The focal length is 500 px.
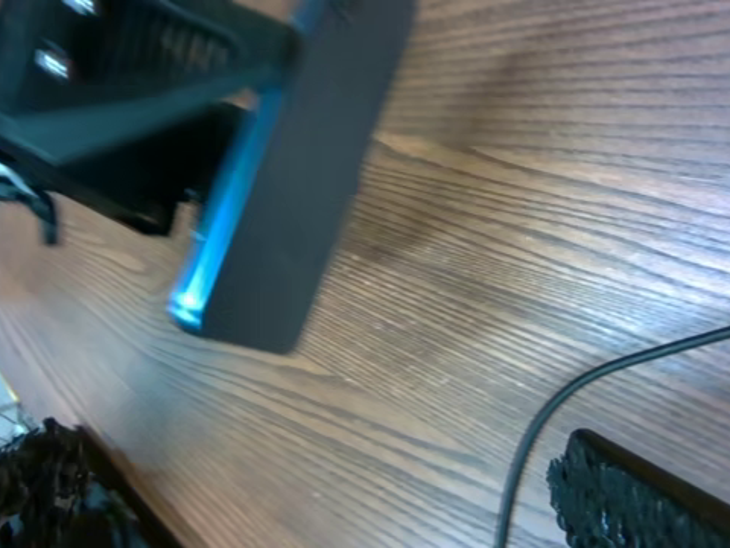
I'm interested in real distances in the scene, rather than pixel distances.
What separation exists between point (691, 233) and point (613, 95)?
77mm

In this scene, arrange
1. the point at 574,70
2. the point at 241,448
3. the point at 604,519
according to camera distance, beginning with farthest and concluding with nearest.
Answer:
the point at 241,448
the point at 574,70
the point at 604,519

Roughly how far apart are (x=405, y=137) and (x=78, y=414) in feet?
1.568

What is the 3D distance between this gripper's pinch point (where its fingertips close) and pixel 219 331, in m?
0.070

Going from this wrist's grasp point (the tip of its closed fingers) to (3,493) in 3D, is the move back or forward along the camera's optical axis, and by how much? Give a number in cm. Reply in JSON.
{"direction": "back", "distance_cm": 2.7}

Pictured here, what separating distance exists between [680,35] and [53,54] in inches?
10.20

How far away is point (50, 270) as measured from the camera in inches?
23.80

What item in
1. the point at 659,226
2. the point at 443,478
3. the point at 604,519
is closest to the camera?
the point at 604,519

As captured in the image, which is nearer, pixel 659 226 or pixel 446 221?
pixel 659 226

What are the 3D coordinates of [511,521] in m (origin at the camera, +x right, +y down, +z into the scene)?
(0.075, 0.127, 0.259)

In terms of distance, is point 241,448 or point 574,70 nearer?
point 574,70

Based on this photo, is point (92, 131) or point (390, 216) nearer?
point (92, 131)

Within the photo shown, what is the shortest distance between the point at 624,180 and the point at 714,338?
0.262 feet

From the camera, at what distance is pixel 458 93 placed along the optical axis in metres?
0.298

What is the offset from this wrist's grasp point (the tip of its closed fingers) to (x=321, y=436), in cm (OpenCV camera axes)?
(-2.2, 7.5, 23.9)

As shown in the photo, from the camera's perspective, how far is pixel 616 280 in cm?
24.3

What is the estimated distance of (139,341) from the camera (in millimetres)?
471

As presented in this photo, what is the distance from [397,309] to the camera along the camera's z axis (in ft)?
1.012

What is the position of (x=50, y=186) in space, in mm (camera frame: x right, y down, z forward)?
(-122, -34, 182)

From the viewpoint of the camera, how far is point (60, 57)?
12.8 cm

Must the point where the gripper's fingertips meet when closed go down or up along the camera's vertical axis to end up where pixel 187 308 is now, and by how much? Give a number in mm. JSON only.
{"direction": "up", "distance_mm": 24}

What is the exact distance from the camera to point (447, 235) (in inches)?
11.56

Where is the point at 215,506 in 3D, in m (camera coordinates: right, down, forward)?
(-0.121, 0.187, 0.388)

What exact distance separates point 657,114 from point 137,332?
1.481ft

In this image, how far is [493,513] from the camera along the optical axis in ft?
0.870

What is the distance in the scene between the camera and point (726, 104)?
0.738 feet

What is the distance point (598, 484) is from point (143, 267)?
1.552 feet
